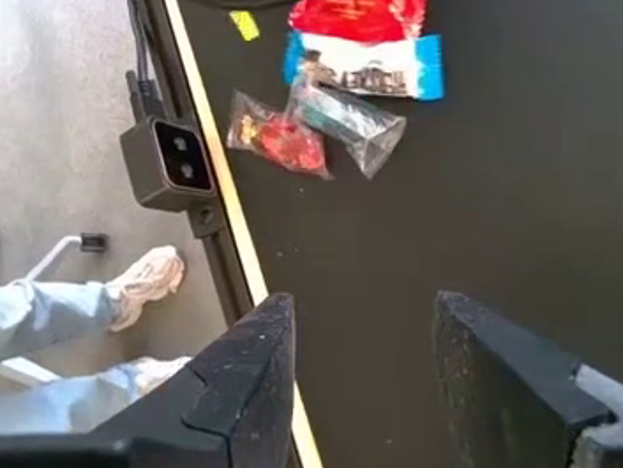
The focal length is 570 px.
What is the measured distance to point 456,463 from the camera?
300 mm

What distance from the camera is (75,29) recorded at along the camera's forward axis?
5.039ft

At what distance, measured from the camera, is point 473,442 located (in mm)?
86

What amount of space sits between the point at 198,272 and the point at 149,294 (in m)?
0.126

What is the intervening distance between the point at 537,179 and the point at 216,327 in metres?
1.104

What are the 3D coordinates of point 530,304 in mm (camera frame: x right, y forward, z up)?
(112, 291, -36)

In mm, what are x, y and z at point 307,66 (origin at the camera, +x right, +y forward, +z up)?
(-2, 325, 96)

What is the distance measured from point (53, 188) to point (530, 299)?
1.473 meters

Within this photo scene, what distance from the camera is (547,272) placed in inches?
11.38

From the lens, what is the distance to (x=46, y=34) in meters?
1.574

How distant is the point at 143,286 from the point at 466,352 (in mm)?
1311

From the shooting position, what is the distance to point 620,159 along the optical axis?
0.916 ft

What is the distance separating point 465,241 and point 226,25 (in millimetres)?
206

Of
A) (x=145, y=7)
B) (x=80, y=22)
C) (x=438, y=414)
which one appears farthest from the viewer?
(x=80, y=22)

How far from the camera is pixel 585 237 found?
0.284 m

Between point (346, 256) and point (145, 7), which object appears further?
point (145, 7)

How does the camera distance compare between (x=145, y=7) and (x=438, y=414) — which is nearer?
(x=438, y=414)

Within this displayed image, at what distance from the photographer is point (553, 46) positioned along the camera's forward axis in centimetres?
29.4

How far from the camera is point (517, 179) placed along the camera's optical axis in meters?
0.297

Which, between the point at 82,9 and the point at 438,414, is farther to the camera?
the point at 82,9

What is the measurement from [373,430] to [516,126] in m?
0.182

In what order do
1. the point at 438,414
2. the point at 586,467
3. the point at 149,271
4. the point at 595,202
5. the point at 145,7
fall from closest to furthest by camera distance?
the point at 586,467 < the point at 595,202 < the point at 438,414 < the point at 145,7 < the point at 149,271

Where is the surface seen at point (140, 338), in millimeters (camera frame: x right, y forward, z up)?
(-410, 1386, -250)
